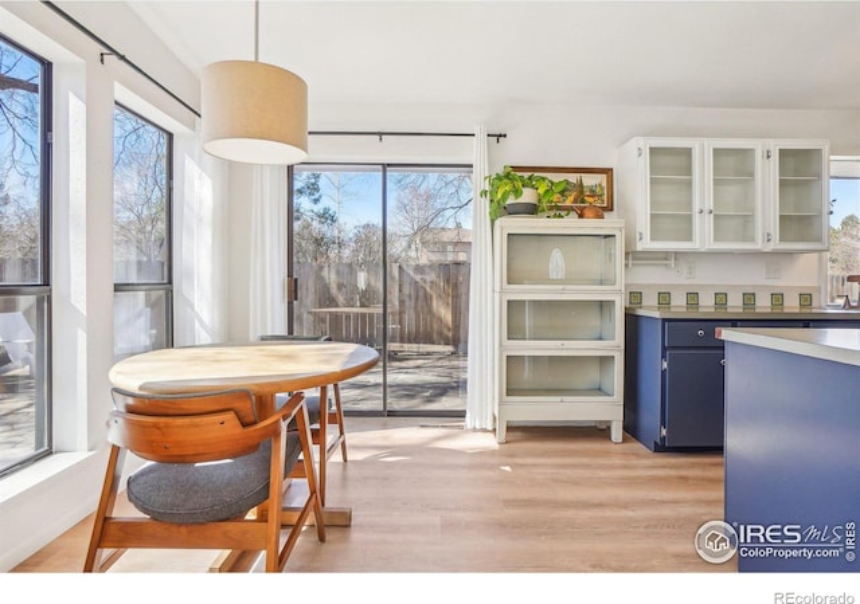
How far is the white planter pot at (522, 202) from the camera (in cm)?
326.2
